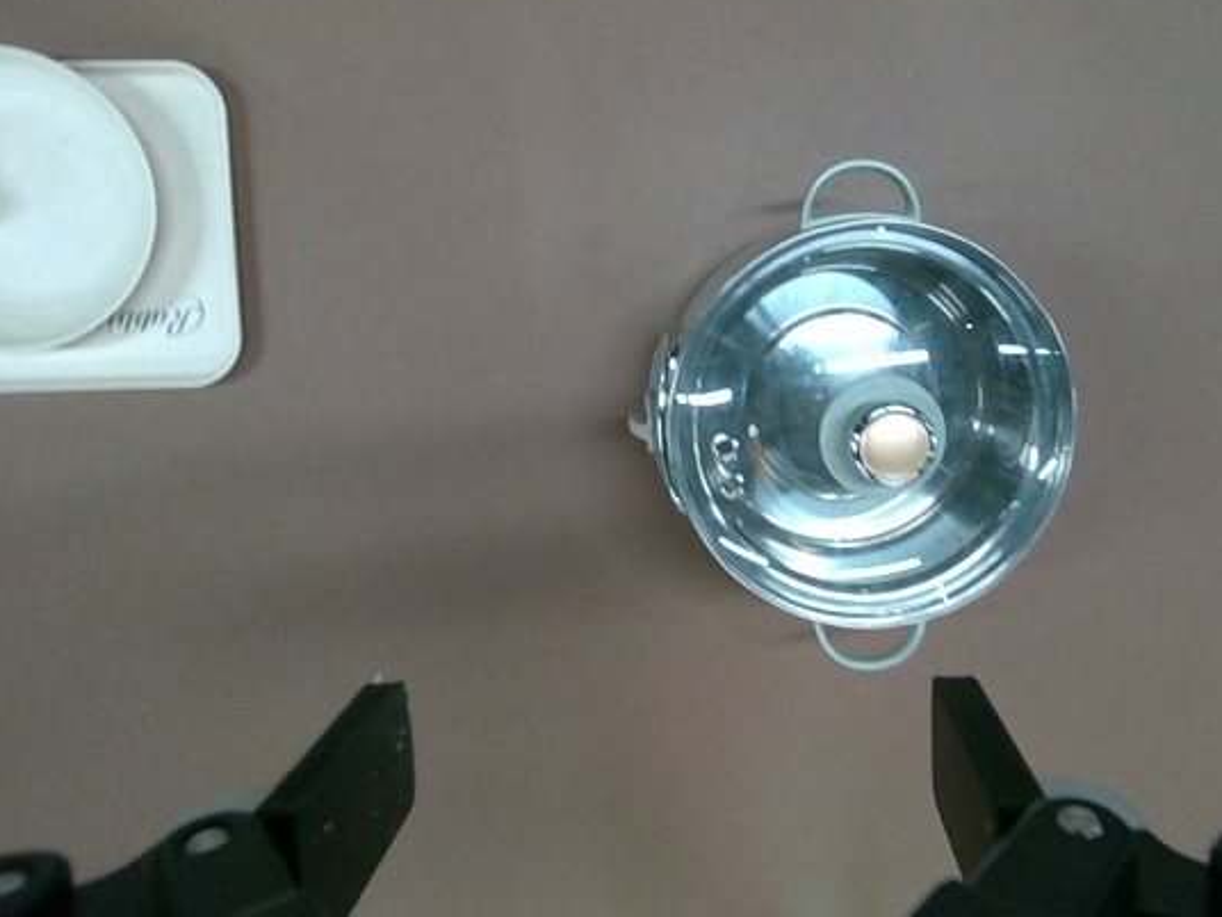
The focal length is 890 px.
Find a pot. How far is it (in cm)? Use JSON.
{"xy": [874, 420], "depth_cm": 46.9}
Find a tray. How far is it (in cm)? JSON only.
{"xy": [197, 311], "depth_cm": 60.8}
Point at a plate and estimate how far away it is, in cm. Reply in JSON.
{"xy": [64, 222], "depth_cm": 59.7}
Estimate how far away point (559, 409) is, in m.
0.636
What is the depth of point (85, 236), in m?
0.598
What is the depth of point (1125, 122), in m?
0.635
